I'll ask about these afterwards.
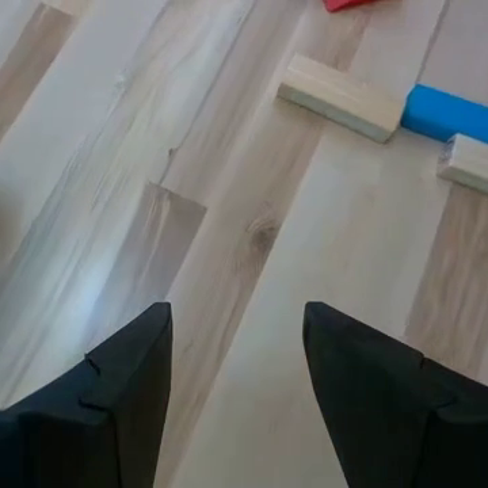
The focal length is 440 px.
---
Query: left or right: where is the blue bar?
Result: right
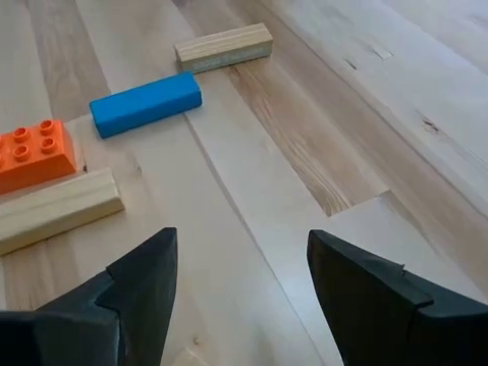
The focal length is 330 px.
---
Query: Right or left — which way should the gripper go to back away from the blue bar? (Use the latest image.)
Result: right
